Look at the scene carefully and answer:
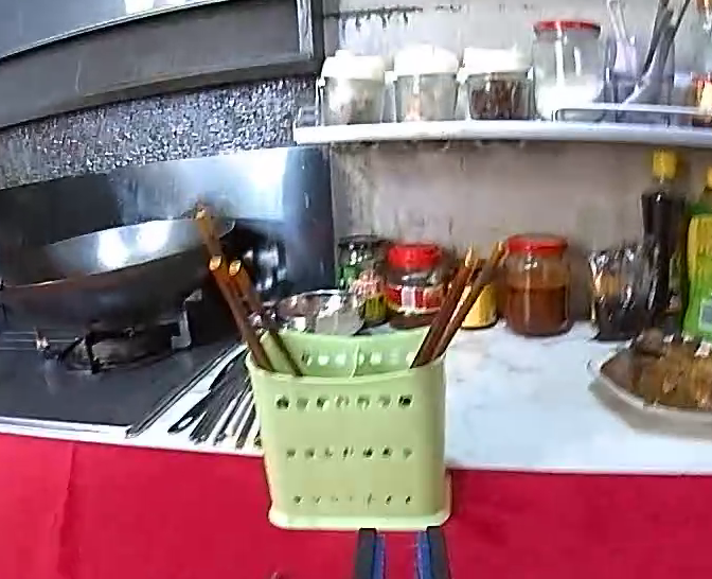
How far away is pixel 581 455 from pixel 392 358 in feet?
0.67

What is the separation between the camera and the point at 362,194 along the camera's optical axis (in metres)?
0.96

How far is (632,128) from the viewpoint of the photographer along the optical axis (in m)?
0.71

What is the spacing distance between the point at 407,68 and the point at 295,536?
0.58 metres

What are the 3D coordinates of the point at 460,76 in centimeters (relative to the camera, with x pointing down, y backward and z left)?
(-27.5, -80.0, -12.9)

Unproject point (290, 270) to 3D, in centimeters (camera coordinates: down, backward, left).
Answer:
(-3.0, -101.5, 10.1)

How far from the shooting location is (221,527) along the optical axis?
487 mm

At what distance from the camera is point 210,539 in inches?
18.59

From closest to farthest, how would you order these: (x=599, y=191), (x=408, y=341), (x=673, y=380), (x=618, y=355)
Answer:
(x=408, y=341)
(x=673, y=380)
(x=618, y=355)
(x=599, y=191)

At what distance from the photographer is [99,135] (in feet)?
3.40

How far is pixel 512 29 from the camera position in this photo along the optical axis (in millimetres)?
844

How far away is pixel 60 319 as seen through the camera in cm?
76.0

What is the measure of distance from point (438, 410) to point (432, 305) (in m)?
0.46

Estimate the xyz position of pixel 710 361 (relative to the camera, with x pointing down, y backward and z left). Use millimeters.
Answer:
(70, -651, -395)

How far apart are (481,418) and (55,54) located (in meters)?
0.90

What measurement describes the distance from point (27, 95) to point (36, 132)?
7.7 cm

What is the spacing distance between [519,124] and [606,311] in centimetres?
28.2

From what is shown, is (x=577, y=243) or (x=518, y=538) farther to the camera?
(x=577, y=243)

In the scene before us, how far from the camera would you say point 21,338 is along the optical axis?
3.269 feet

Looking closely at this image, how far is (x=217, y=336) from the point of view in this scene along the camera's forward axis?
0.92m

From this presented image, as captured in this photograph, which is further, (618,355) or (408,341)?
(618,355)

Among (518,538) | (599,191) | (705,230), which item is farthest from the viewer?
(599,191)
